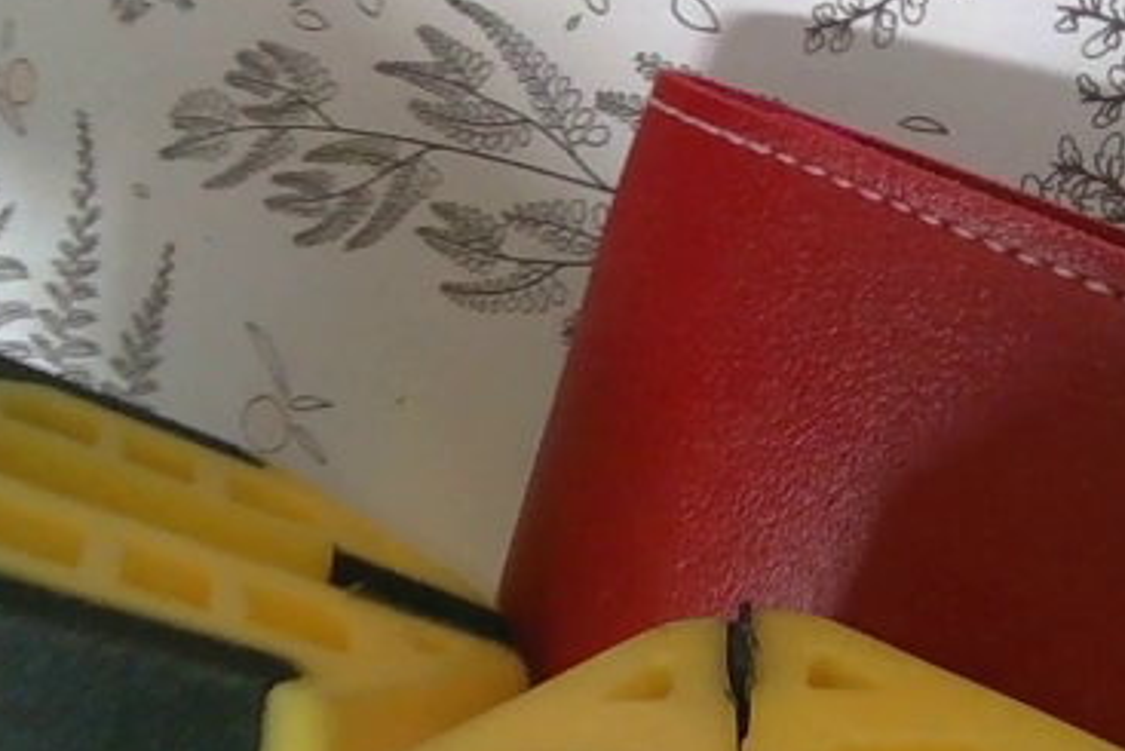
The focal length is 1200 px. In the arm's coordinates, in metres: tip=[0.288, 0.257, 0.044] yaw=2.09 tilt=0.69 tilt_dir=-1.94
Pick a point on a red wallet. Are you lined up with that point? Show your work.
Red wallet: at (887, 393)
Where the gripper would land if lowered straight down: (808, 636)
Offset right in the image ≈ 0.008 m
Offset up in the image ≈ 0.022 m
Image right, in the arm's axes = (cos(yaw), sin(yaw)) = (cos(2.09), sin(2.09)) = (-0.496, 0.868)
Image up, in the arm's axes = (-sin(yaw), cos(yaw)) = (-0.868, -0.496)
Move = offset right × image right + offset up × image up = 0.008 × (-0.496, 0.868) + 0.022 × (-0.868, -0.496) = (-0.023, -0.004) m
Goal = tip + move = (0.288, 0.257) + (-0.023, -0.004) = (0.265, 0.253) m
Length of the move = √((-0.023)² + (-0.004)²) = 0.023 m
Lined up (within 0.02 m)? 0.023 ≥ 0.02, so no
